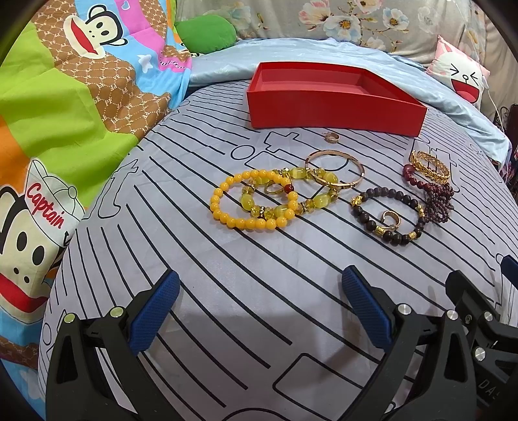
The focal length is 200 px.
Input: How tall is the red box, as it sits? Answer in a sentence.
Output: It stands 5.3 centimetres high.
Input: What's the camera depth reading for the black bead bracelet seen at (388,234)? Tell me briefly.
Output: Looks like 12.2 centimetres.
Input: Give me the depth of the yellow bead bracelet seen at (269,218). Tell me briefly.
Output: 14.5 centimetres.
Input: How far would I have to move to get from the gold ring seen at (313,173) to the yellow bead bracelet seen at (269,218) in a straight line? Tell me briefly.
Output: approx 6.1 centimetres
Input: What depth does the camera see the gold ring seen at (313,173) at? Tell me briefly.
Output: Roughly 16.9 centimetres from the viewpoint.
